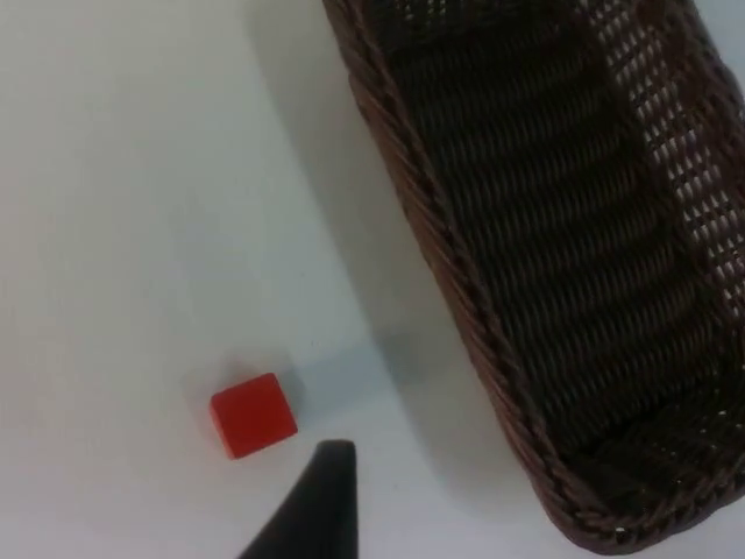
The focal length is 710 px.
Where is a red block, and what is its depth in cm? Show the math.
Pixel: (252, 414)
Opposite edges: (217, 430), (286, 401)
Apparent size = sqrt((286 - 217)**2 + (430 - 401)**2) = 75 px
True size ~ 3.0 cm
Depth = focal length * true size / apparent size = 710 * 3.0 / 75 = 28.4 cm
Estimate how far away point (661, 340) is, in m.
0.38
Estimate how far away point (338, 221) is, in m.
0.36
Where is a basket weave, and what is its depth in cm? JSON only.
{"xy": [560, 139], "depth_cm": 40.0}
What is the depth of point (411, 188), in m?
0.31
